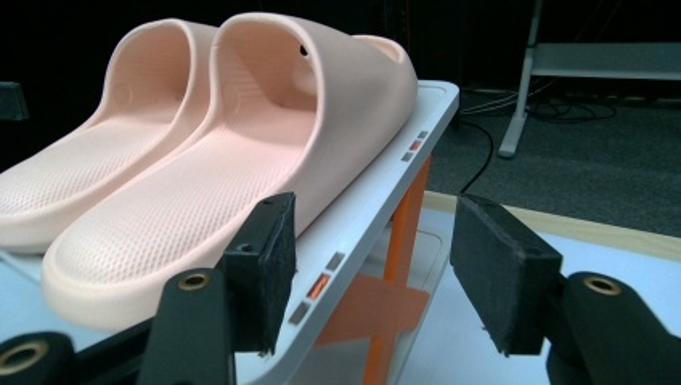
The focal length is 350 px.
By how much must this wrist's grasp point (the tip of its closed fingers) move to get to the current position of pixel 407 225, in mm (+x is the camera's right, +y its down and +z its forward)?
(31, 13, 95)

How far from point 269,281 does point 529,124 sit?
2.029 m

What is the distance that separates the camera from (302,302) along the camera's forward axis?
0.428 ft

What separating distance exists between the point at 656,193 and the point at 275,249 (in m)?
1.705

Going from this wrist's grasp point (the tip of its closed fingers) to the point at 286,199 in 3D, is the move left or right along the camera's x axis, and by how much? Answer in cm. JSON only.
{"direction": "left", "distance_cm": 2.3}

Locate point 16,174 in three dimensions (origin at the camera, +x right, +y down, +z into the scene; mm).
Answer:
(-169, -10, 182)

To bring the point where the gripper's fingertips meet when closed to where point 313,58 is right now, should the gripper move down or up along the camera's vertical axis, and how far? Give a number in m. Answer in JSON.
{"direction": "up", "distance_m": 0.069}

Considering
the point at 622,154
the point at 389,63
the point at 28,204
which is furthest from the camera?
the point at 622,154

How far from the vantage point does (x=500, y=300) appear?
0.075 m

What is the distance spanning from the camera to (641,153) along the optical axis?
147.9cm

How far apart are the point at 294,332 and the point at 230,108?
0.465 feet

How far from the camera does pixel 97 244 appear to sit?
0.127 meters

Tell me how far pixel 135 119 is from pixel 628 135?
2.002 meters

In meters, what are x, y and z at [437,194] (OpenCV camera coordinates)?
(0.130, 0.003, 0.464)

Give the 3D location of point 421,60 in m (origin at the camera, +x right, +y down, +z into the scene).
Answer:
(0.435, -0.708, 1.861)

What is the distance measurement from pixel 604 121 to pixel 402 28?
112.2 cm

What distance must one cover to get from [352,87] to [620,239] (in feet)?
1.171

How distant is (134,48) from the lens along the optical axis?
241mm

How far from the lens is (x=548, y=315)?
0.222ft

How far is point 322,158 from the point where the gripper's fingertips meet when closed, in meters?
0.058

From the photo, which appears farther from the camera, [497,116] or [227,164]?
[497,116]

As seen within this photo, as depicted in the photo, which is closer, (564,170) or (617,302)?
(617,302)

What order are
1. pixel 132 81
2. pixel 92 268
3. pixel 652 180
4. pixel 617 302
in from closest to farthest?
pixel 617 302 < pixel 92 268 < pixel 132 81 < pixel 652 180

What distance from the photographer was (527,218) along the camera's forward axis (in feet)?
1.332

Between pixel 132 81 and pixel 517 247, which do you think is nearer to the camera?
pixel 517 247

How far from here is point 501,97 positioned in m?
2.061

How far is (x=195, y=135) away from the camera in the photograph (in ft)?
0.636
